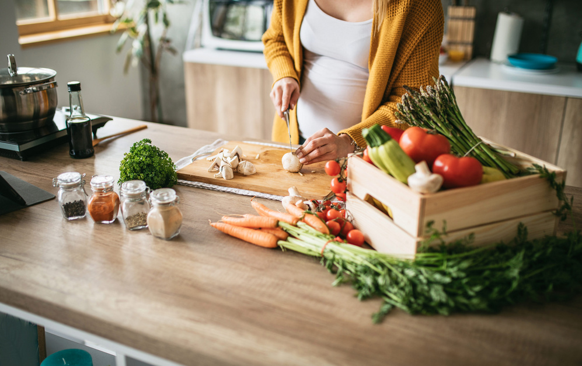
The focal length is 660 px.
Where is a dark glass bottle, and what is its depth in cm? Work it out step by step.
Position in the image: (78, 125)
Edges: (73, 81), (82, 158)
Size in the image = √((82 − 73)² + (158 − 81)²) = 78 px
Physical size ≈ 16.7 cm
Depth = focal length × physical size / size in the image = 660 × 16.7 / 78 = 141.3 cm
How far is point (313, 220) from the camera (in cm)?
108.3
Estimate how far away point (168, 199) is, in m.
1.07
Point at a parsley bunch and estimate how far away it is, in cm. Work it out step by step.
Position in the image: (147, 166)
Edges: (123, 158), (177, 175)
Size in the image = √((177 − 123)² + (175 − 158)²) = 57 px
Physical size ≈ 10.7 cm
Depth = focal length × physical size / size in the image = 660 × 10.7 / 57 = 123.9 cm
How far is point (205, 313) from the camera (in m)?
0.94
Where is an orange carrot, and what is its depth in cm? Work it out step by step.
Position in the image: (247, 234)
Edges: (210, 223), (276, 242)
Size in the image = √((276 − 210)² + (242 − 223)²) = 69 px
Physical size ≈ 11.4 cm
Depth = focal length × physical size / size in the image = 660 × 11.4 / 69 = 109.0 cm
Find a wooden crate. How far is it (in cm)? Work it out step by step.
Position in the image: (449, 207)
Edges: (348, 209), (558, 202)
Size in the image = √((558 − 348)² + (209 − 202)²) = 210 px
Physical size ≈ 32.0 cm
Depth = focal length × physical size / size in the image = 660 × 32.0 / 210 = 100.6 cm
